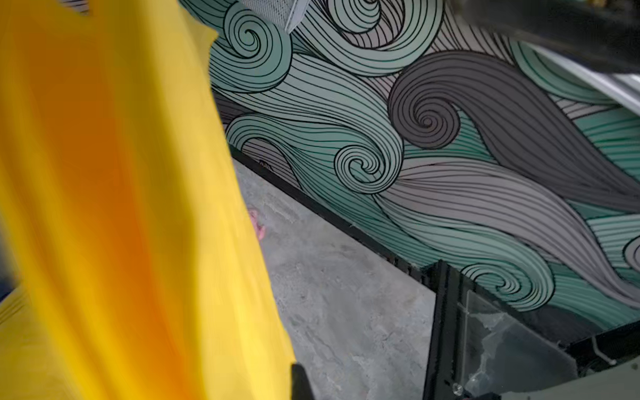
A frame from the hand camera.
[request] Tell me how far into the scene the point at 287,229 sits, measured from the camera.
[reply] 64.0 cm.
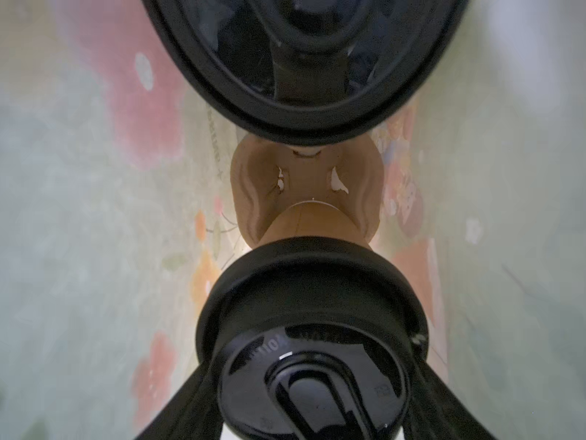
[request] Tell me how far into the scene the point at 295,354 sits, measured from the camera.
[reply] 6.8 cm.
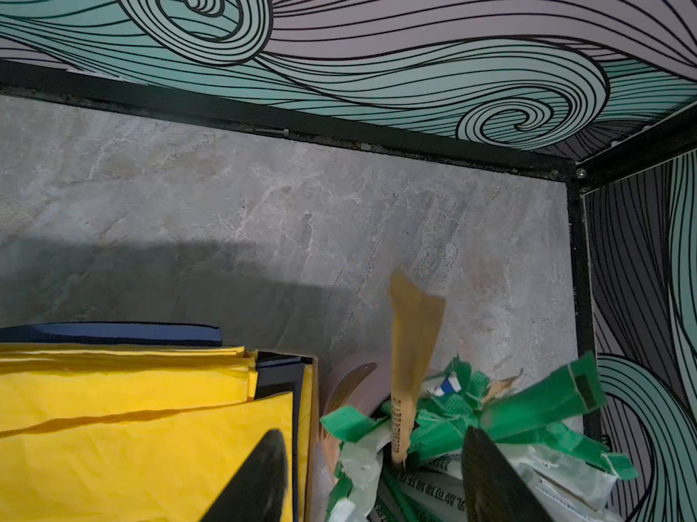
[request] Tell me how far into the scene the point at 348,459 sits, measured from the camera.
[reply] 13.1 cm.
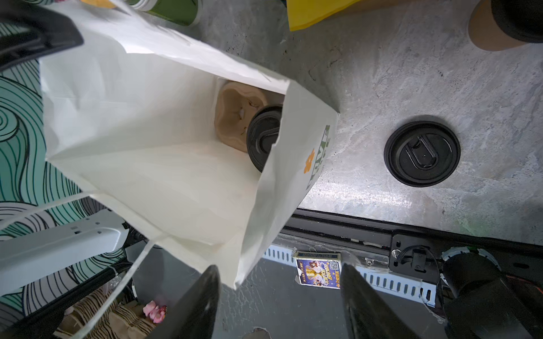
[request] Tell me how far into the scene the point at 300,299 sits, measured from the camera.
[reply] 42.6 cm.
